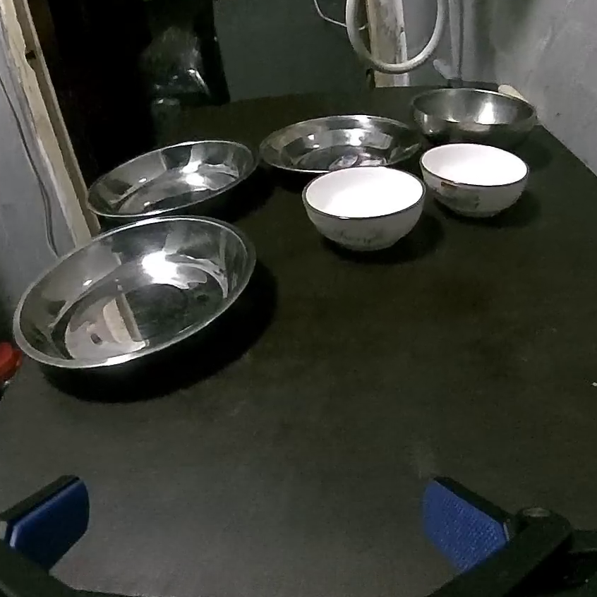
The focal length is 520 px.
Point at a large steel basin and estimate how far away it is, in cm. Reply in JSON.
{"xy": [136, 295], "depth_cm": 35.4}
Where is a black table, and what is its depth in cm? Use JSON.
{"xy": [461, 372], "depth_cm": 26.8}
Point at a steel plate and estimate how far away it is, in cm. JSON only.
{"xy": [341, 143], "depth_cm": 51.2}
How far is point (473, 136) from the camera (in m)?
0.423
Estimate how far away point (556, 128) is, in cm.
49.6
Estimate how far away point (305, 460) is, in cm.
24.5
